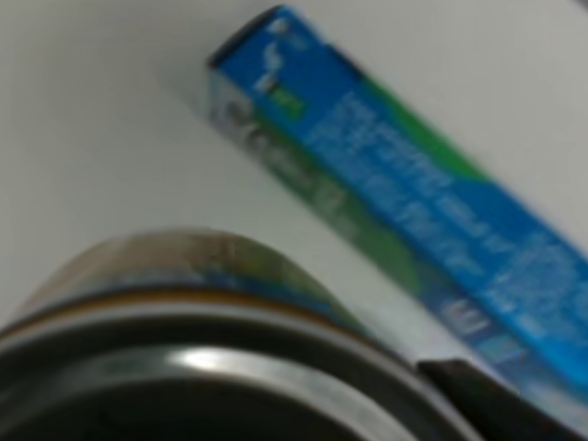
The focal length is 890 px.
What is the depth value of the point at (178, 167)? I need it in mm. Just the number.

397

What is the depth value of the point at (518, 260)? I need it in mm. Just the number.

318

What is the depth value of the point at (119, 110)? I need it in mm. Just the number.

404

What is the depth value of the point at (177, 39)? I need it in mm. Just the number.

416

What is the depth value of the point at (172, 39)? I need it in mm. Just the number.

416

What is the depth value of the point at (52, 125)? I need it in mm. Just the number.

399

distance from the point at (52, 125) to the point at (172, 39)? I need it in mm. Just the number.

69

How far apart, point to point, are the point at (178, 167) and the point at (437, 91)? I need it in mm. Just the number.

123

